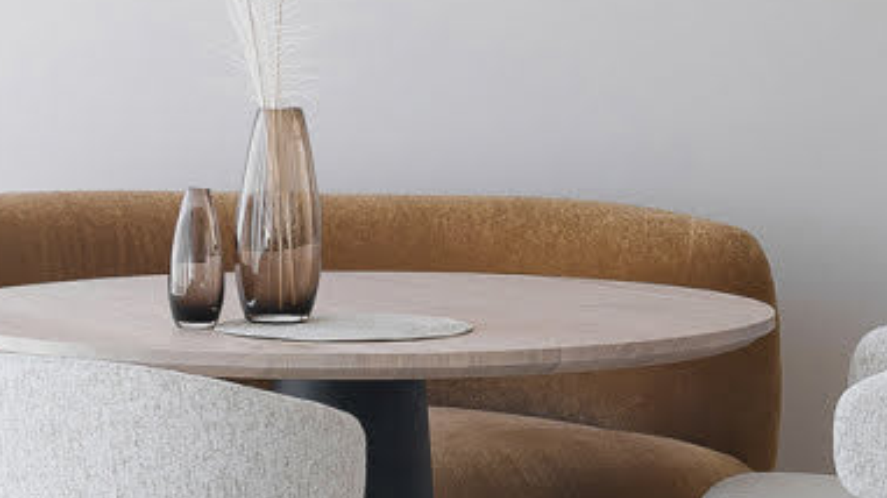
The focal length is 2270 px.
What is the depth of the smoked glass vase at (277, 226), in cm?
307.0
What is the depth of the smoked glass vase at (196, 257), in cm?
297.9
